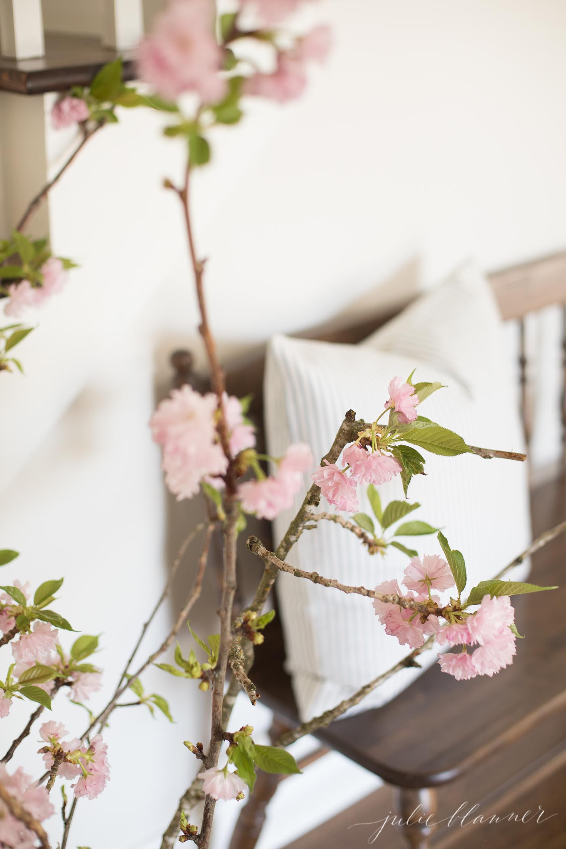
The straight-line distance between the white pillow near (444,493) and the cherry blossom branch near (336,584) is 0.66 m.
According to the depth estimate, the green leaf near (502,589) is 0.83 m from the camera.
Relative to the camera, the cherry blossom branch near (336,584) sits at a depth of 0.82 m.
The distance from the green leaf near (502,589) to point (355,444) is 0.15 m.
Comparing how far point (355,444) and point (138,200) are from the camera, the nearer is point (355,444).
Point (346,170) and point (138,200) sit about 0.58 m from each other.
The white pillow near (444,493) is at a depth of 1.46 m.
